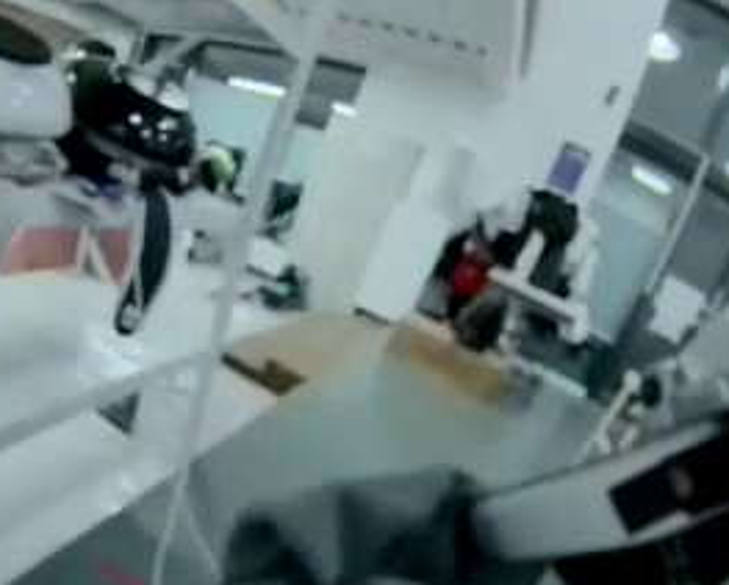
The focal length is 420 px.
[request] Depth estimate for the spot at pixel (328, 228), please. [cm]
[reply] 386.7 centimetres
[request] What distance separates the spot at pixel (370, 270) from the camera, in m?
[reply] 3.811 metres
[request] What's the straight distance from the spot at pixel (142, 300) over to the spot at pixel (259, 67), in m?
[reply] 4.879 metres
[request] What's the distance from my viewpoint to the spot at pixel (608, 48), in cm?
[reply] 342.9 centimetres
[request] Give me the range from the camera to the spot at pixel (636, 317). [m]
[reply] 3.801 metres
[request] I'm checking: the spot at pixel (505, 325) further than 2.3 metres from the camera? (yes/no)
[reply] yes
